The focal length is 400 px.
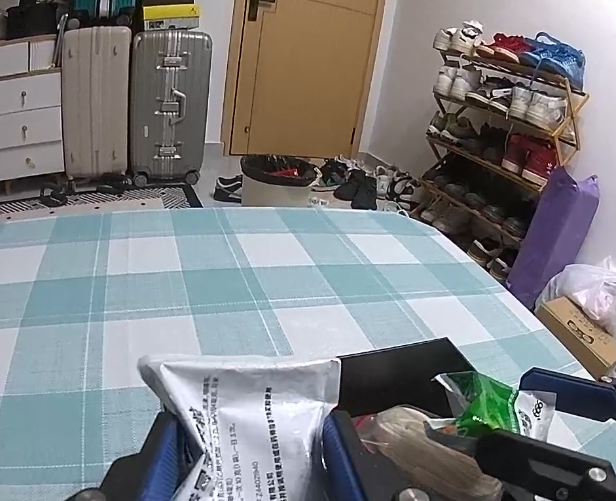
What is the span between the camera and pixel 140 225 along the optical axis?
17.99 inches

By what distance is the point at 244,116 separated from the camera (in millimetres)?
2283

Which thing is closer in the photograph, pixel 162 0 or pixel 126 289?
pixel 126 289

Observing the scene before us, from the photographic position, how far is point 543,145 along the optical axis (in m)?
1.27

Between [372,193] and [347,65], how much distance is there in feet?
3.24

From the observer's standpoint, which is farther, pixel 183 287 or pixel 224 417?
pixel 183 287

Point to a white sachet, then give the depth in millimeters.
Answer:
[251, 460], 107 millimeters

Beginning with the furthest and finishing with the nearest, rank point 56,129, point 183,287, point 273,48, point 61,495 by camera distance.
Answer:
1. point 273,48
2. point 56,129
3. point 183,287
4. point 61,495

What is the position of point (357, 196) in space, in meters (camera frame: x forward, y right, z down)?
(1.922, 0.238, -0.261)

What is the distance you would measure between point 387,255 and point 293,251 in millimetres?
125

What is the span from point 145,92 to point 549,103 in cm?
158.6

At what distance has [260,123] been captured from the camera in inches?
92.60

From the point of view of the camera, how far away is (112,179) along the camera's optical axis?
168.0cm

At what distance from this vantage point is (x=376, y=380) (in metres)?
0.23

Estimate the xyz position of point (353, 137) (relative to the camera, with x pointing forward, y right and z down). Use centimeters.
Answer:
(265.0, 32.0, -76.6)

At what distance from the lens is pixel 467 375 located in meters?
0.17

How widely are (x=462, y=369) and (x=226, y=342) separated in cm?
18.0

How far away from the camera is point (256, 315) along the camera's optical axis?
34.4cm
